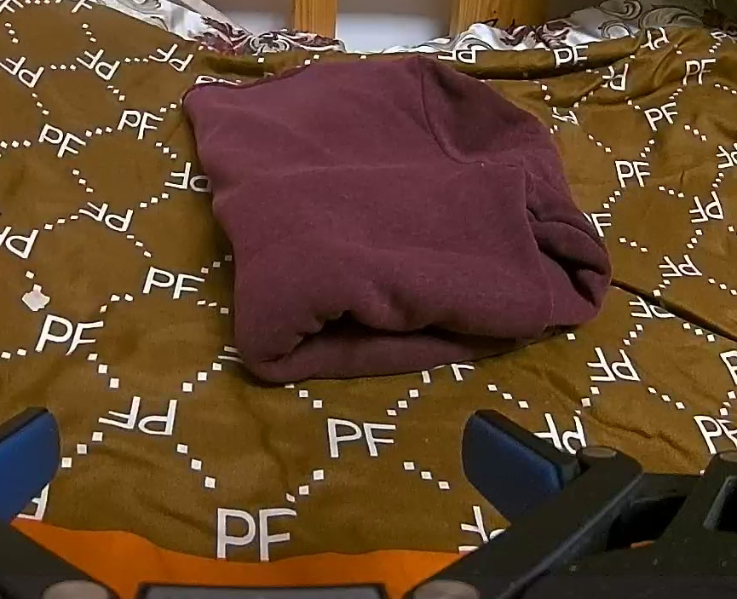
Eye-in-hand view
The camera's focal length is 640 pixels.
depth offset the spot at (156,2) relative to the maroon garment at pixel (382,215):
23 centimeters
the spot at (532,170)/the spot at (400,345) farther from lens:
the spot at (532,170)
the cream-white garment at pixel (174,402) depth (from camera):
no cream-white garment in this image
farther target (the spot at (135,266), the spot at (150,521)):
the spot at (135,266)
